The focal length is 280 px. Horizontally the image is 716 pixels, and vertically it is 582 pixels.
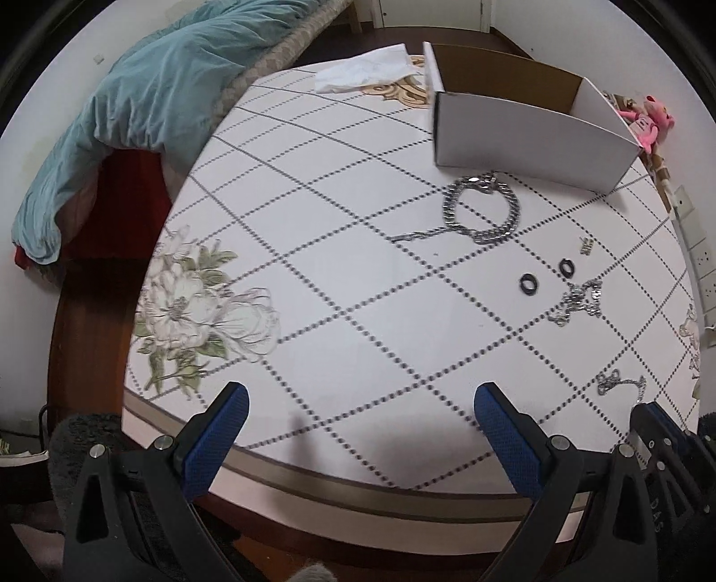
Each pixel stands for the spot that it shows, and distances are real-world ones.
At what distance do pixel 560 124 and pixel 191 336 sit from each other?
0.30 metres

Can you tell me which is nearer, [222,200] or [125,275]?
[222,200]

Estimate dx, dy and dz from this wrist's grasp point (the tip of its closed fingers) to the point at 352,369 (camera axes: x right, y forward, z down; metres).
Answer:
(-0.004, 0.023, 0.002)

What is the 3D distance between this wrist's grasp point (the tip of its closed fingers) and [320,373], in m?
0.03

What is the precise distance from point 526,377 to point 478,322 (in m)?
0.04

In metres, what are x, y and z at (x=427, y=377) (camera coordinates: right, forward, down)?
(0.037, 0.145, 0.040)

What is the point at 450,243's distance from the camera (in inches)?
6.61

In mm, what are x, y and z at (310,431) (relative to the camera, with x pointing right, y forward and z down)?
(-28, 145, 73)

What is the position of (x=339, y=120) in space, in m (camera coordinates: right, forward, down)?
(-0.020, 0.227, -0.182)

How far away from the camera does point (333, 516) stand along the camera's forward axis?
0.412 ft

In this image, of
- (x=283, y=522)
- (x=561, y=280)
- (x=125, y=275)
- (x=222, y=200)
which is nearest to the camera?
(x=283, y=522)

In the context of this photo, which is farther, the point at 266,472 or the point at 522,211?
the point at 522,211

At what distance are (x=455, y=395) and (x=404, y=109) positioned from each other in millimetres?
257

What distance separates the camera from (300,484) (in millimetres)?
135

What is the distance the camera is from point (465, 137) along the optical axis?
156 millimetres

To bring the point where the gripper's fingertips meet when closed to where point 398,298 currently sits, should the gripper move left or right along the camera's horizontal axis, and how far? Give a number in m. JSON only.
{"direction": "right", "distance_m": 0.023}

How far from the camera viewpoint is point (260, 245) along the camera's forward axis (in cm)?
19.0

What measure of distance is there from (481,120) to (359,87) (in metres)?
0.19

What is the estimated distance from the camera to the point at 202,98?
23.9 cm

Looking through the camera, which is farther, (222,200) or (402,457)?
(222,200)

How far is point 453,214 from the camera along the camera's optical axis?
0.17 metres

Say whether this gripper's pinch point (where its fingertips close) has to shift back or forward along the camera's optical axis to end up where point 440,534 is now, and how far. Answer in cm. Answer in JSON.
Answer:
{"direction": "back", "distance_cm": 1.8}

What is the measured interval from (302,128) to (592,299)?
0.965ft

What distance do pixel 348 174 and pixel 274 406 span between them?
6.93 inches

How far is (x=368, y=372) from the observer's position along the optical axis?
0.15m

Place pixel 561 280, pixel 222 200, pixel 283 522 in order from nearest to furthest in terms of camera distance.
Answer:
pixel 283 522 → pixel 561 280 → pixel 222 200

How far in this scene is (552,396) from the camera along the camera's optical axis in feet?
0.42
